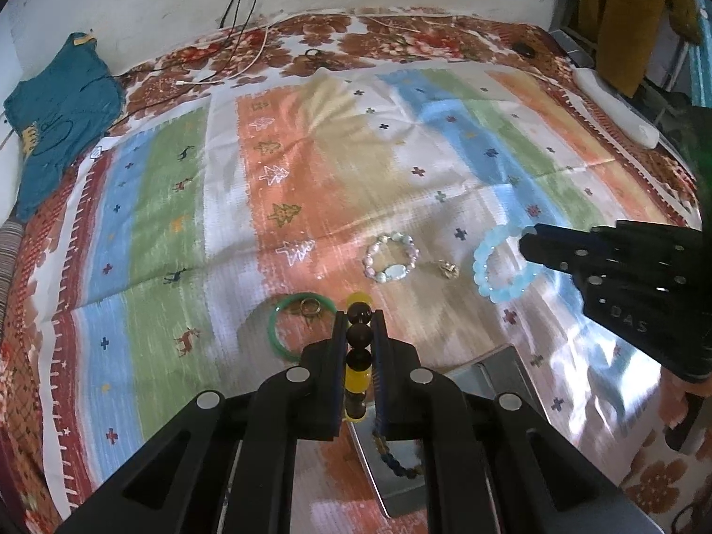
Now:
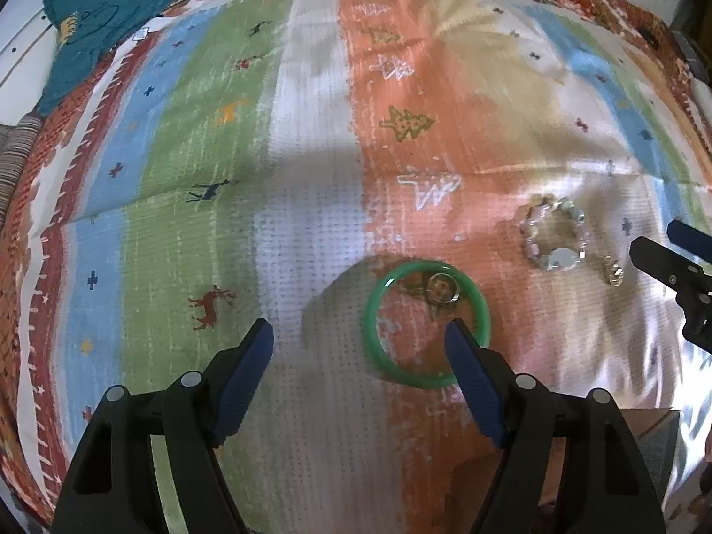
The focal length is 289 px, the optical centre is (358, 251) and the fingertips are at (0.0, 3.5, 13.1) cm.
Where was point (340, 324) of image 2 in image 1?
[257, 337]
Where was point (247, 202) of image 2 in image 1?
[198, 278]
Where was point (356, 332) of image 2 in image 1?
[266, 339]
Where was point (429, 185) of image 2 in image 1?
[294, 251]
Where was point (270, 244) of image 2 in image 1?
[214, 299]
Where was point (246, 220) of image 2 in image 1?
[199, 288]
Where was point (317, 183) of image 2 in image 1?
[233, 262]
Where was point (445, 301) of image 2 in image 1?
[314, 313]
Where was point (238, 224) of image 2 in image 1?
[196, 292]
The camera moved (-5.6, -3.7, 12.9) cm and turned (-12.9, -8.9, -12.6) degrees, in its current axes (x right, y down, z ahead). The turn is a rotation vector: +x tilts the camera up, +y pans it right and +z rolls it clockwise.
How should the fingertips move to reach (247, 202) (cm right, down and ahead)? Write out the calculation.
Match in image 1: (198, 278)
Lens distortion: too large to triangulate
Depth by eye ≈ 16.8 cm
Right of the camera ≈ -6.9 cm
Down from the camera ≈ -3.0 cm
Offset = (right, down, depth) − fingertips = (-6.9, -3.0, 16.8) − (0.0, 3.5, 13.1) = (-6.9, -6.5, 3.7) cm
Between the fingers? no
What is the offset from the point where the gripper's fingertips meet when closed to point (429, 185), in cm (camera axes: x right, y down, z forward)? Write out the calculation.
Match in image 1: (294, 251)
Lens distortion: small
With the camera's turn undone = (294, 251) rotated by (12.9, 8.9, 12.6) degrees = (347, 177)
Disparity in x = 347 − 429 = -82 px
Pixels from centre = 347 − 358 = -11 px
Depth = (focal length × move right − pixels from centre × move ahead) ÷ disparity = (289 × (-5.6) − (-11) × 12.9) ÷ (-82) = (-1618.4 − (-141.9)) ÷ (-82) = -1476.5 ÷ (-82) = 18.0 cm
Right of the camera ≈ 4.6 cm
Down from the camera ≈ -4.2 cm
Offset = (right, down, depth) − fingertips = (4.6, -4.2, 18.0) − (0.0, 3.5, 13.1) = (4.6, -7.7, 4.9) cm
Between the fingers? no
